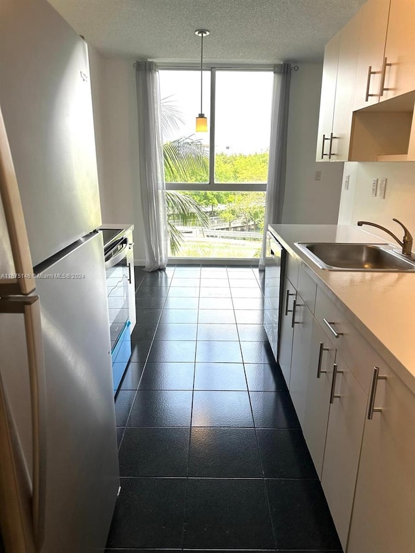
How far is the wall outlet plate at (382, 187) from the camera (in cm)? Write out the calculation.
Endpoints: (383, 177), (381, 198)
True size ≈ 13.4 cm
Size in pixels = √((383 − 381)² + (198 − 177)²) = 21 px
Focal length ≈ 400 px
Depth = focal length × true size / size in pixels = 400 × 13.4 / 21 = 255.2 cm
